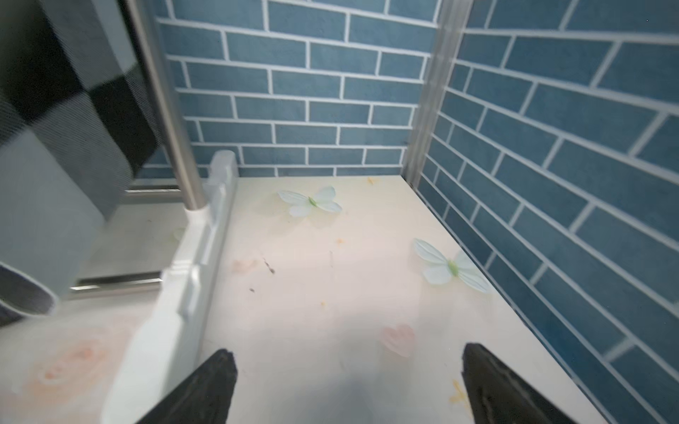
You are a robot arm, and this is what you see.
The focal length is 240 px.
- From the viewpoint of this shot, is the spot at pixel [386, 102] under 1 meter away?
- Yep
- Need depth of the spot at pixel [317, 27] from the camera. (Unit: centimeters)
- 37.1 centimeters
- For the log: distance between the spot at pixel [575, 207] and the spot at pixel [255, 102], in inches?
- 18.9 inches
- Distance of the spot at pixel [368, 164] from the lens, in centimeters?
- 51.8 centimeters
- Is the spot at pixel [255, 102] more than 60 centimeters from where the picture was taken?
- Nope
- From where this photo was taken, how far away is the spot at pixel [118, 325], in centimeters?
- 22.8 centimeters
